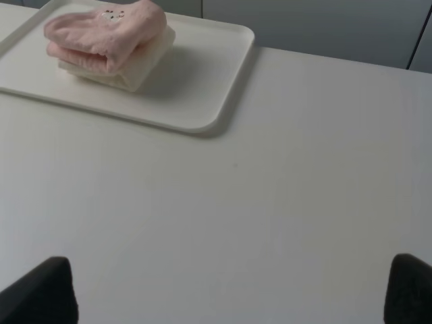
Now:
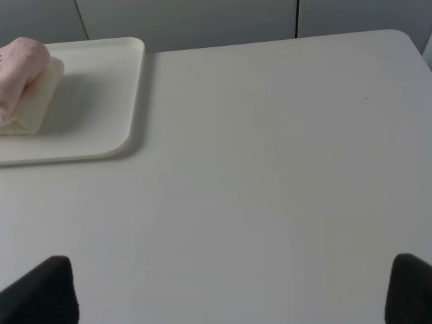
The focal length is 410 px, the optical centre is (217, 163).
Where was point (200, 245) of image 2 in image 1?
[254, 244]
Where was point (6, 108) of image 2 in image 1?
[115, 61]
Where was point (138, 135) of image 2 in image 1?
[224, 121]
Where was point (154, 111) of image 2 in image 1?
[246, 102]
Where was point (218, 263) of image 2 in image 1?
[266, 268]
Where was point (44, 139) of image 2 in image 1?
[138, 99]
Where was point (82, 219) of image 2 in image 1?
[152, 182]
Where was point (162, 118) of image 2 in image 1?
[251, 111]
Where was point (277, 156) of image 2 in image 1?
[357, 183]
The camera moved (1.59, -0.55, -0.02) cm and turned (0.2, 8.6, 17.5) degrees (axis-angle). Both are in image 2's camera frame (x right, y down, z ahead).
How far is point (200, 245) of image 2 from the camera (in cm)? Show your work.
Same point in image 1: (254, 244)
Lens distortion: small
Corrected for the turn = (254, 244) rotated by (-0.2, -8.6, -17.5) degrees = (216, 239)
Shift in x = 216 - 200 = 16 px
Pixels from centre = 216 - 217 = -1 px
Depth = (focal length × move right - pixels from centre × move ahead) / shift = (410 × 1.59 - (-1) × (-0.02)) / 16 = (651.9 - 0.02) / 16 = 651.88 / 16 = 40.7 cm
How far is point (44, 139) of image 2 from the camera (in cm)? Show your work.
Same point in image 1: (138, 99)
Lens distortion: small
Corrected for the turn = (138, 99) rotated by (-0.2, -8.6, -17.5) degrees = (56, 135)
Shift in x = 56 - 44 = 12 px
Pixels from centre = 56 - 217 = -161 px
Depth = (focal length × move right - pixels from centre × move ahead) / shift = (410 × 1.59 - (-161) × (-0.02)) / 12 = (651.9 - 3.22) / 12 = 648.68 / 12 = 54.1 cm
